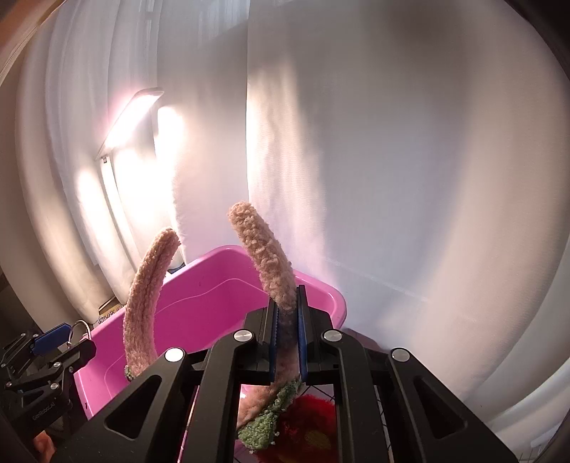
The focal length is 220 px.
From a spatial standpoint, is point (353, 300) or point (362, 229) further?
point (353, 300)

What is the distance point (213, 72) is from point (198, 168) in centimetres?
14.9

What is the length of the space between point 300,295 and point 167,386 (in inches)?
2.99

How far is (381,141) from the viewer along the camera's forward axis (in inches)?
6.85

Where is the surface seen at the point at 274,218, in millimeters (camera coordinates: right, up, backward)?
(-16, 31, -293)

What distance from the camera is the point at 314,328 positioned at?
8.7 cm

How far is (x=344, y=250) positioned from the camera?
0.252 meters

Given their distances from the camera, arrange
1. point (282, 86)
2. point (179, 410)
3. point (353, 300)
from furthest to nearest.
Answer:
1. point (353, 300)
2. point (282, 86)
3. point (179, 410)

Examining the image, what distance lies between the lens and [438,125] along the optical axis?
14.1 centimetres

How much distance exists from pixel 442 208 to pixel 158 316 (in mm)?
416

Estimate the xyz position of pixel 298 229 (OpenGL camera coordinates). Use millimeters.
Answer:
(15, 16, -271)

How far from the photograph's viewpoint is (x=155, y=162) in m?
0.471

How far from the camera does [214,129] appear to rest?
276 millimetres

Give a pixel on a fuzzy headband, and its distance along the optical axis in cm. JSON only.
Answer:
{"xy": [264, 256], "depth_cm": 11.4}

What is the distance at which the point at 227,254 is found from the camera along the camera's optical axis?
37.9 centimetres

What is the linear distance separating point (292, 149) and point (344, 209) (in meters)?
0.082

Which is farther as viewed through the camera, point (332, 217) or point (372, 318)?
point (372, 318)

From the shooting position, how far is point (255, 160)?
0.250m
